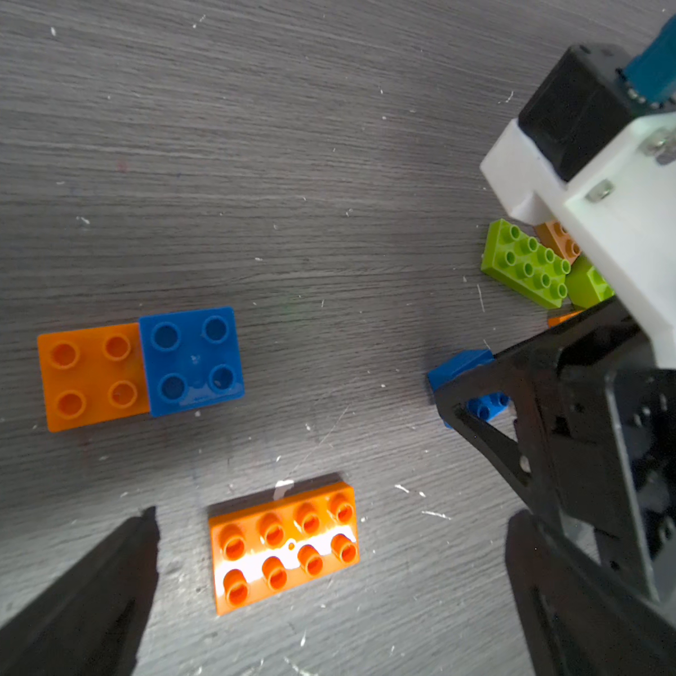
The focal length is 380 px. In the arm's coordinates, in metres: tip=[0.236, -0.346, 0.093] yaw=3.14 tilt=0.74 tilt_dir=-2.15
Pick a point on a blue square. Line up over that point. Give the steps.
Blue square: pixel (187, 341)
Where the gripper would land: (243, 474)
Gap right in the image ≈ -0.029 m
Gap up in the image ≈ 0.051 m
Image right, in the arm's axes = (cos(yaw), sin(yaw)) = (cos(3.14), sin(3.14)) = (-1.000, 0.002)
Image up, in the arm's axes = (-sin(yaw), cos(yaw)) = (-0.002, -1.000)
Move = gap right * image right + gap up * image up = -0.029 * (-1.000, 0.002) + 0.051 * (-0.002, -1.000) = (0.029, -0.051) m
Target = tip + move = (0.236, -0.346) + (0.029, -0.051) = (0.265, -0.397) m
Distance to move = sqrt(0.029^2 + (-0.051)^2) = 0.059 m
Lined up already (within 0.02 m)? 0.059 >= 0.02, so no
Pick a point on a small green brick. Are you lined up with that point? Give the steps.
Small green brick: pixel (521, 263)
Where the gripper would land: (243, 474)
Gap right in the image ≈ 0.163 m
Gap up in the image ≈ 0.103 m
Image right, in the arm's axes = (cos(yaw), sin(yaw)) = (cos(3.14), sin(3.14)) = (-1.000, 0.002)
Image up, in the arm's axes = (-sin(yaw), cos(yaw)) = (-0.002, -1.000)
Move = gap right * image right + gap up * image up = 0.163 * (-1.000, 0.002) + 0.103 * (-0.002, -1.000) = (-0.163, -0.103) m
Target = tip + move = (0.236, -0.346) + (-0.163, -0.103) = (0.073, -0.449) m
Distance to move = sqrt((-0.163)^2 + (-0.103)^2) = 0.193 m
Lined up (within 0.02 m)? 0.193 >= 0.02, so no
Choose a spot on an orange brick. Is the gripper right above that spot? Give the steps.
Orange brick: pixel (89, 360)
Where the gripper would land: (243, 474)
Gap right in the image ≈ -0.060 m
Gap up in the image ≈ 0.045 m
Image right, in the arm's axes = (cos(yaw), sin(yaw)) = (cos(3.14), sin(3.14)) = (-1.000, 0.002)
Image up, in the arm's axes = (-sin(yaw), cos(yaw)) = (-0.002, -1.000)
Move = gap right * image right + gap up * image up = -0.060 * (-1.000, 0.002) + 0.045 * (-0.002, -1.000) = (0.060, -0.045) m
Target = tip + move = (0.236, -0.346) + (0.060, -0.045) = (0.296, -0.391) m
Distance to move = sqrt(0.060^2 + (-0.045)^2) = 0.075 m
Lined up (within 0.02 m)? 0.075 >= 0.02, so no
